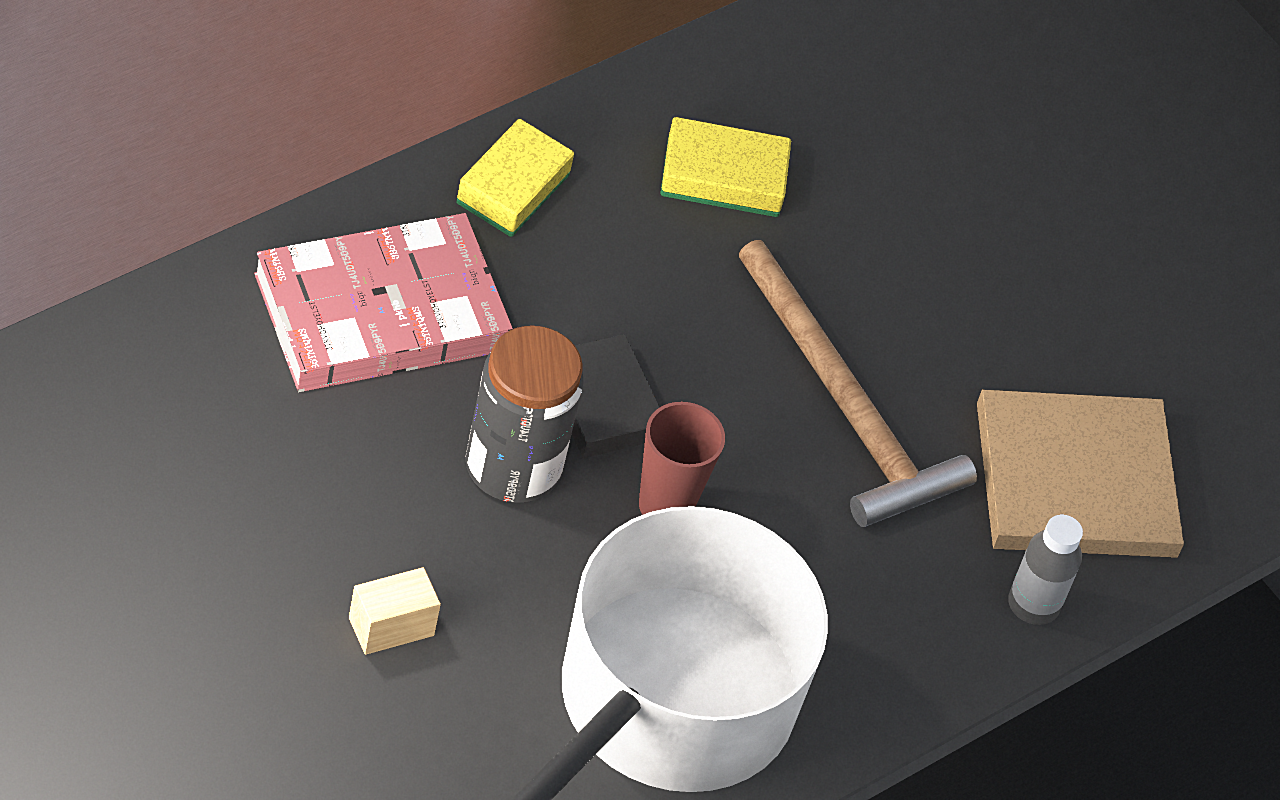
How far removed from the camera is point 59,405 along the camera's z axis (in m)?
3.471

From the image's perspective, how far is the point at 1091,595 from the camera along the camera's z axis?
3517mm

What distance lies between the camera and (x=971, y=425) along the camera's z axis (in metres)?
3.602

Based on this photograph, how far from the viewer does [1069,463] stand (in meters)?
3.566

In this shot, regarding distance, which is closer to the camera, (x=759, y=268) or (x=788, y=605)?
(x=788, y=605)

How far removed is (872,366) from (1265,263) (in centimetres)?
39.5

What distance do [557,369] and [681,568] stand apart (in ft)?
0.643

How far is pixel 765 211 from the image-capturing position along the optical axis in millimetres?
3699

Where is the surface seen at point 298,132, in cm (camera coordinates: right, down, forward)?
(-36.3, -28.4, 445.7)

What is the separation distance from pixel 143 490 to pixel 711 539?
467mm

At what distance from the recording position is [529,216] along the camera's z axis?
3.656m

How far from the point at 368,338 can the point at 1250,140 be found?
2.853 feet

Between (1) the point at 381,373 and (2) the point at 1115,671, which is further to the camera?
(2) the point at 1115,671

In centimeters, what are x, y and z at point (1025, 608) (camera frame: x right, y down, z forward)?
(31.9, 17.3, 347.8)

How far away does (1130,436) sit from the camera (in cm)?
359.3

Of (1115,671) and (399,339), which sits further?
(1115,671)

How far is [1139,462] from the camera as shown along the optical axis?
3.578 m

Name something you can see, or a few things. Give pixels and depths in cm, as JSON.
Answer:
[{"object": "pot", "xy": [687, 652], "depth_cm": 341.7}, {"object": "cup", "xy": [678, 455], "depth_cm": 348.6}]
